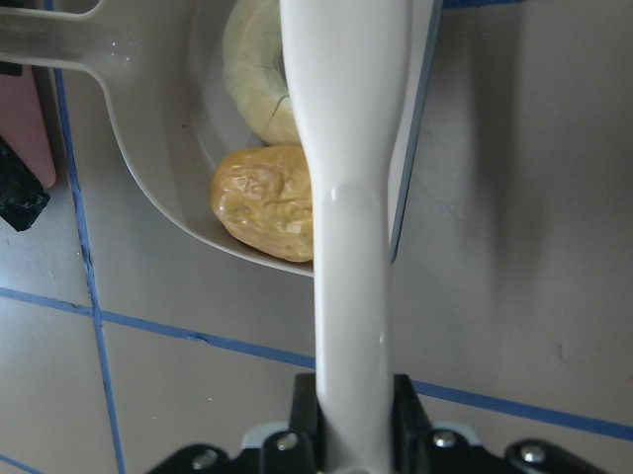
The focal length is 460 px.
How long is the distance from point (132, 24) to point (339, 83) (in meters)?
0.18

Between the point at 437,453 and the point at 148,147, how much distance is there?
234 mm

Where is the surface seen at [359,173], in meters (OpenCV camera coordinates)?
(0.011, -0.018, 0.132)

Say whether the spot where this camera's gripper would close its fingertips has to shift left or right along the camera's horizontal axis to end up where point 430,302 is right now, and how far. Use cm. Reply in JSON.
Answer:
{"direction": "right", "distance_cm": 5.8}

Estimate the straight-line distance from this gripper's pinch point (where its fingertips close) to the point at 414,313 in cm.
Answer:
14.6

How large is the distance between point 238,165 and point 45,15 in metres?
0.13

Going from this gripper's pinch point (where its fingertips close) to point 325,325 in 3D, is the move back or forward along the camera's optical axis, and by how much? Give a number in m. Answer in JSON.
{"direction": "back", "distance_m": 0.026}

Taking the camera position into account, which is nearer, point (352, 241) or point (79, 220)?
point (352, 241)

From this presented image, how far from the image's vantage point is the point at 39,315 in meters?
0.46

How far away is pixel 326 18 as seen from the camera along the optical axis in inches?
5.21

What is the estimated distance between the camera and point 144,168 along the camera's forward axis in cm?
26.8

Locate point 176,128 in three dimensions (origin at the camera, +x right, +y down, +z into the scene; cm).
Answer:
(-9.2, -6.7, 28.9)

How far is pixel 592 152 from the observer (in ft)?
0.76

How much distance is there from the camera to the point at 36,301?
0.46 m

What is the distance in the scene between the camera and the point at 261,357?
0.36 metres

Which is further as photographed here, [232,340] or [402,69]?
[232,340]

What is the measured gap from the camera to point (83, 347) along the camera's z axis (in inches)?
17.52

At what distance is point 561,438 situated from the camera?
0.916ft

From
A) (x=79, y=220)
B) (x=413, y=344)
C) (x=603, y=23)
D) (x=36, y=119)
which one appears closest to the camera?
(x=603, y=23)

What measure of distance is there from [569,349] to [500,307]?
4.3cm

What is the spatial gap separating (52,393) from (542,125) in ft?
1.73

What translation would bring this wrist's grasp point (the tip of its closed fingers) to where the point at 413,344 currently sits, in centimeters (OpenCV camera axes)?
(5.0, 1.3, 14.3)

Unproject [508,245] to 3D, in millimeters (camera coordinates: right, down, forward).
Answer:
(107, 7, 262)

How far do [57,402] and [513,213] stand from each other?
49.5 cm

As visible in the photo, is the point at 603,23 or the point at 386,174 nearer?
the point at 386,174

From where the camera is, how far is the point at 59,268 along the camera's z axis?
427 millimetres

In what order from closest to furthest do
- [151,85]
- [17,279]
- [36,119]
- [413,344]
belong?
1. [151,85]
2. [413,344]
3. [36,119]
4. [17,279]
